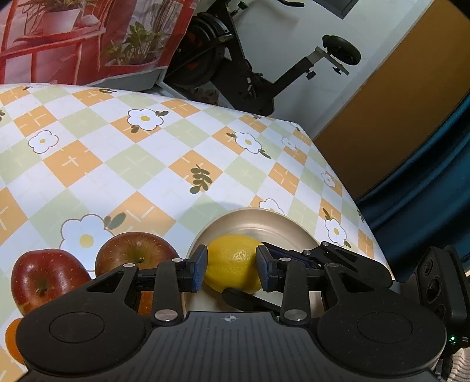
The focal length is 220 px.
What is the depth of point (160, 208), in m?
0.228
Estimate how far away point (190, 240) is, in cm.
22.3
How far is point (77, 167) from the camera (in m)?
0.201
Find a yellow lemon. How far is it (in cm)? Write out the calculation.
Pixel: (232, 254)
Edge pixels: (232, 287), (234, 234)
Apparent span = √((234 - 232)² + (287 - 234)²) = 53 px
Physical span ≈ 4.3 cm
Distance from the camera = focal length × physical span / apparent span = 220 × 4.3 / 53 = 17.8 cm
